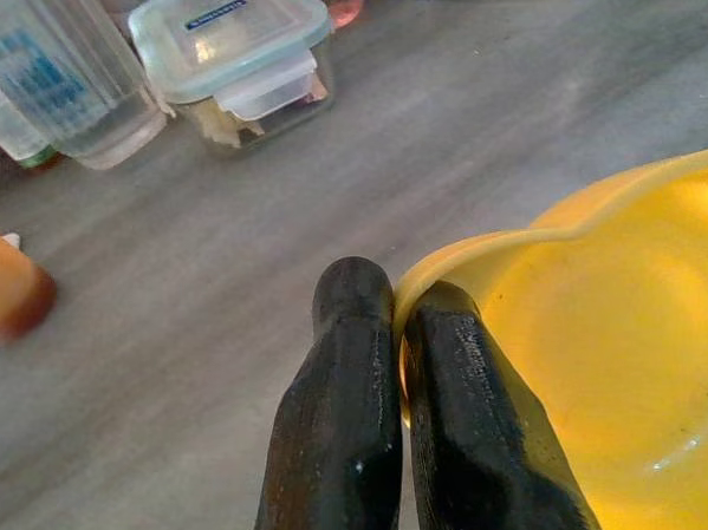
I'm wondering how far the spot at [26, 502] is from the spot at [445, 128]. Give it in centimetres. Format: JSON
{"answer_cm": 27.2}

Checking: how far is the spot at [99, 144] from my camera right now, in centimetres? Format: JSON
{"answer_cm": 33.1}

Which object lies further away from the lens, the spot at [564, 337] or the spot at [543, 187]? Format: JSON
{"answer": "spot at [543, 187]"}

